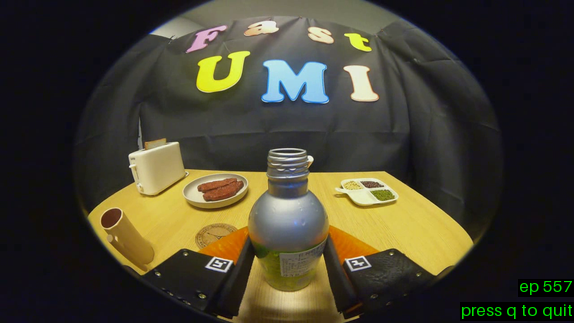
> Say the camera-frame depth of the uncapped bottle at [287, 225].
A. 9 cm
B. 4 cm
A.
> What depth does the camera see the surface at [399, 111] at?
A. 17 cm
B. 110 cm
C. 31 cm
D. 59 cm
D.
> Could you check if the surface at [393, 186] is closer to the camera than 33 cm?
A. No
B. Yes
A.
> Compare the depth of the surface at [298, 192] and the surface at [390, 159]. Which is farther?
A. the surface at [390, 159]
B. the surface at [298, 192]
A.
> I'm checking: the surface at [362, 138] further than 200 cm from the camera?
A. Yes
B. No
B.
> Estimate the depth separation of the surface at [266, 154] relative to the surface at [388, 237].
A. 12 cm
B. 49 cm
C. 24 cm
B.
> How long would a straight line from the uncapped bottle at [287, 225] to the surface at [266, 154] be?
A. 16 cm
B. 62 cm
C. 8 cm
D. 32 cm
B.
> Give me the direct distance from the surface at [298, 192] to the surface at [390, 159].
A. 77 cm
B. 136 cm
A.
